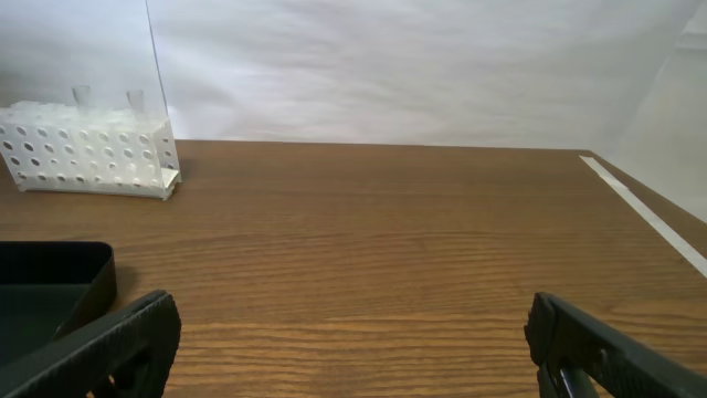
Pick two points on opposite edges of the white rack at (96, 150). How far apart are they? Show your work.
Real size ~ 9.9 cm
Edge pixels: (87, 191), (92, 108)
Size in the image = sqrt((92 - 87)**2 + (191 - 108)**2) = 83 px
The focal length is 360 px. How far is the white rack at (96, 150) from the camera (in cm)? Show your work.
Distance from the camera = focal length * real size / size in the image = 360 * 9.9 / 83 = 42.9 cm
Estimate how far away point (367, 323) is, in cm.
30.9
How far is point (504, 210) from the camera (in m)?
0.48
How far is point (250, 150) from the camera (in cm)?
57.3
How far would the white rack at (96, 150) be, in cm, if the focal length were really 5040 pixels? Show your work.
Distance from the camera = focal length * real size / size in the image = 5040 * 9.9 / 83 = 601.2 cm
